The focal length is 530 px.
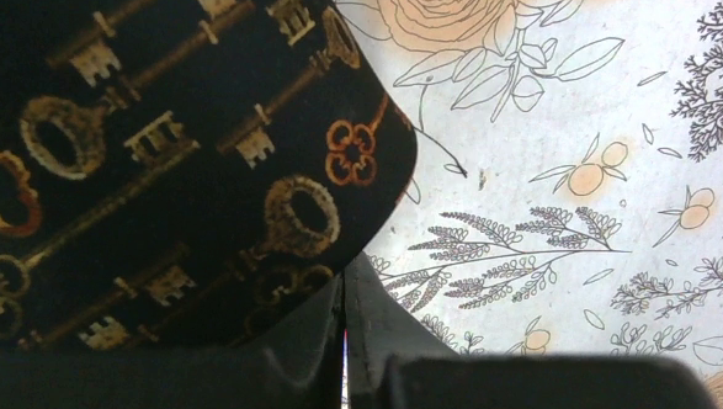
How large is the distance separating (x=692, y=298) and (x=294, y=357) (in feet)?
0.583

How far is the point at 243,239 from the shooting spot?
0.114 m

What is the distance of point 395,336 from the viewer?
86 millimetres

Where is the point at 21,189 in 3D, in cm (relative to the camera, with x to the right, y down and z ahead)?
(-6.5, -0.3, 10.0)

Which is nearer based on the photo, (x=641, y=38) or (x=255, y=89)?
(x=255, y=89)

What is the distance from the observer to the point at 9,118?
9.7 centimetres

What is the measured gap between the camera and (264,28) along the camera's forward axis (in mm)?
106

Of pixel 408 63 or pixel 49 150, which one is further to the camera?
pixel 408 63

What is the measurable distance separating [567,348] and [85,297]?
15.7 centimetres

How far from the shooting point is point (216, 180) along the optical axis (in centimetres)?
10.9

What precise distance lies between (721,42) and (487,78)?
0.071m

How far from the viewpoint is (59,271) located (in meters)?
0.105

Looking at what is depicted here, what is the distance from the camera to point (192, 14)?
0.101m

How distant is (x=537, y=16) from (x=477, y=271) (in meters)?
0.076

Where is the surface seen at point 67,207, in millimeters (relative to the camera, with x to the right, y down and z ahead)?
(-58, 1, 103)

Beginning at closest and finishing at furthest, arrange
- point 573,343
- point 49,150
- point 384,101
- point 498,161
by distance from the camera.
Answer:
1. point 49,150
2. point 384,101
3. point 498,161
4. point 573,343

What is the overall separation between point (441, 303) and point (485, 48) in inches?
3.08

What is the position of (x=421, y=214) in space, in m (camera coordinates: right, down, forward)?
(0.017, 0.003, 0.152)

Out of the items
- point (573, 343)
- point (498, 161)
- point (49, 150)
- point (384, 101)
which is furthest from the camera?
point (573, 343)

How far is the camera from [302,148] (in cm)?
11.4

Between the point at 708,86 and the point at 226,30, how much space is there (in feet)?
0.455

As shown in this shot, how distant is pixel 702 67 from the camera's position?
0.153m
